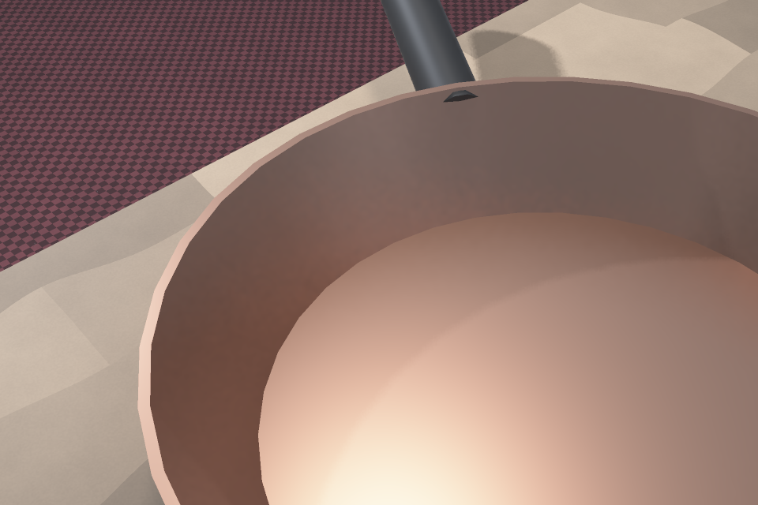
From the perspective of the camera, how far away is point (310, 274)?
0.32 meters

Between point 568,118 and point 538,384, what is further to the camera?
point 568,118

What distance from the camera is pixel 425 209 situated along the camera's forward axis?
0.35 meters

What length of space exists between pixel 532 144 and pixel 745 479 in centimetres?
13.9

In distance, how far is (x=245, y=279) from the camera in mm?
302

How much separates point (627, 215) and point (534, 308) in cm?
5.9

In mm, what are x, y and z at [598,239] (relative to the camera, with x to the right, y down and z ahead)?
(78, -5, 345)

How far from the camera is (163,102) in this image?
1.66m

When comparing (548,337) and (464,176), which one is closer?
(548,337)

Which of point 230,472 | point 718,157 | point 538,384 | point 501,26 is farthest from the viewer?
point 501,26

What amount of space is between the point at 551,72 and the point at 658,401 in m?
0.19

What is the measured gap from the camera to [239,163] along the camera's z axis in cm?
38.8

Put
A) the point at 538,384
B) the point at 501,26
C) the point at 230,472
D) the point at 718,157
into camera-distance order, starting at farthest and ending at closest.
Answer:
the point at 501,26 → the point at 718,157 → the point at 538,384 → the point at 230,472

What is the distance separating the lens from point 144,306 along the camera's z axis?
12.96 inches

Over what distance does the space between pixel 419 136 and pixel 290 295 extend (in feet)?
0.24

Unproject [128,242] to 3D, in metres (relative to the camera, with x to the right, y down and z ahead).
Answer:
(-0.091, -0.004, 0.354)

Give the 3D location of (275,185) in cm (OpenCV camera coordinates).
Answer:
(-3.4, -2.2, 31.6)

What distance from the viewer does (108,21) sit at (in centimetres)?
186.3

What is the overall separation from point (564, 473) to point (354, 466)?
0.194ft

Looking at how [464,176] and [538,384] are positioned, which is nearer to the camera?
[538,384]

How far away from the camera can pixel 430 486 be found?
0.27 m

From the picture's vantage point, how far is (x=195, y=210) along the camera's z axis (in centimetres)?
36.7

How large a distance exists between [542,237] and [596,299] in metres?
0.03
